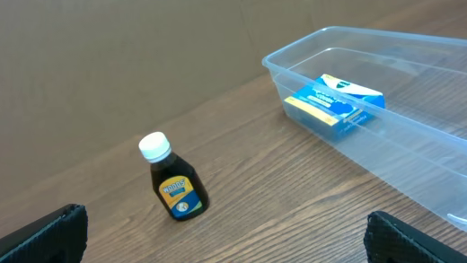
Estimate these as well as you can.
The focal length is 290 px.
### To place the bottle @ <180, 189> at the container @ <433, 144>, which direction across the image would it travel, left or right?
right

### Which direction on screen, down or up, brings the container @ <433, 144> to the bottle?
down

### If we drive the gripper forward 5 inches, do the fingertips stop short of the point where they'd be even with the bottle?
yes

### Would carrying the container @ <433, 144> to the bottle move it farther from the camera or closer to the camera?
farther

